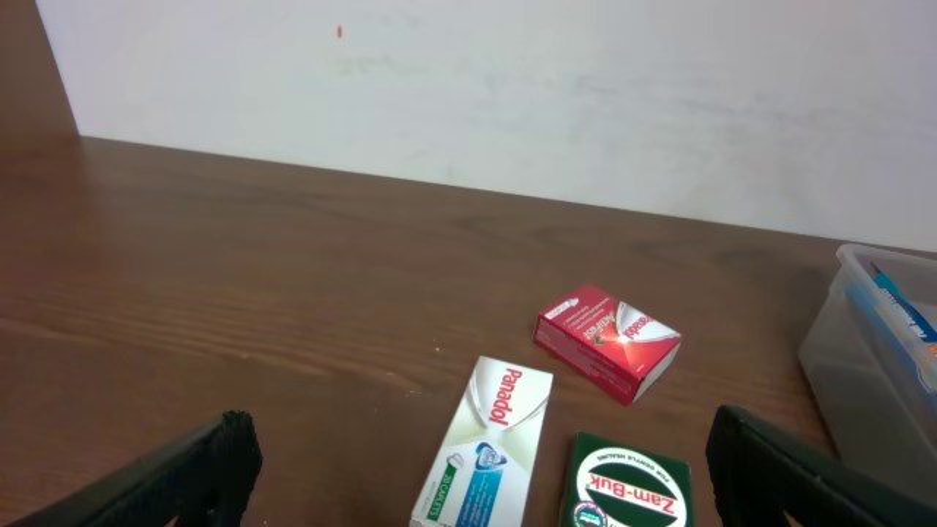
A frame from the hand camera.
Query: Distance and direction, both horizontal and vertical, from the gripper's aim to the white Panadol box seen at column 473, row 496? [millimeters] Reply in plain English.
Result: Lining up the fingers on the white Panadol box seen at column 473, row 496 means moving them 1 millimeter right and 131 millimeters down.
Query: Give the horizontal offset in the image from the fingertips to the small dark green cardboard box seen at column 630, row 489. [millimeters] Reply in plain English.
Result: Laterally, the small dark green cardboard box seen at column 630, row 489 lies away from the gripper tips by 83 millimeters right.
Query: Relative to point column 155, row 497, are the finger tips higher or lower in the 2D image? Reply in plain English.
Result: The finger tips are higher in the 2D image.
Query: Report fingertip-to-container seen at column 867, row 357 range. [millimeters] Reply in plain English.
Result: The distance from the fingertips to the container seen at column 867, row 357 is 329 millimeters.
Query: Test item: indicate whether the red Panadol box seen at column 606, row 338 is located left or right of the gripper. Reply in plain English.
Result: To line up with the red Panadol box seen at column 606, row 338, the gripper must shift right.
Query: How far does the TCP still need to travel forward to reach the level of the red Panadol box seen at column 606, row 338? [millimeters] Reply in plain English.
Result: Along where the gripper points, the separation between its tips and the red Panadol box seen at column 606, row 338 is 212 millimeters.
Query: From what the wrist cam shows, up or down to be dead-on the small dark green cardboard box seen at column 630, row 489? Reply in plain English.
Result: Going by the hand-eye camera, the hand must shift toward the small dark green cardboard box seen at column 630, row 489 down.
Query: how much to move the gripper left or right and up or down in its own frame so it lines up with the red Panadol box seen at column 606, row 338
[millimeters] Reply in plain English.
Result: The in-plane displacement from the gripper axis to the red Panadol box seen at column 606, row 338 amounts to 97 millimeters right and 125 millimeters down.
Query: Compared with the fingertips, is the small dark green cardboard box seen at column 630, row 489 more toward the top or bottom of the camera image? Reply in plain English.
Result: The small dark green cardboard box seen at column 630, row 489 is nearer the bottom of the camera image than the fingertips.
